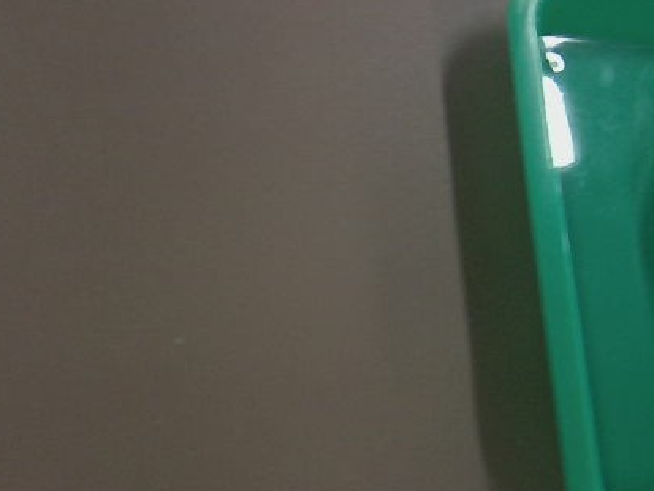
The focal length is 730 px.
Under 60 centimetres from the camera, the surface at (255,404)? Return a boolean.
True
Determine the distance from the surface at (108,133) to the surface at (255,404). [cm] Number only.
12.4
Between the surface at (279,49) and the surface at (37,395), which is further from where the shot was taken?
surface at (279,49)
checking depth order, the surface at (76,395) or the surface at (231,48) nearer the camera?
surface at (76,395)
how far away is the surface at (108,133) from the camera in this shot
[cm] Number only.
29.8
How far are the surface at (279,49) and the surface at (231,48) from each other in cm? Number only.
2.1
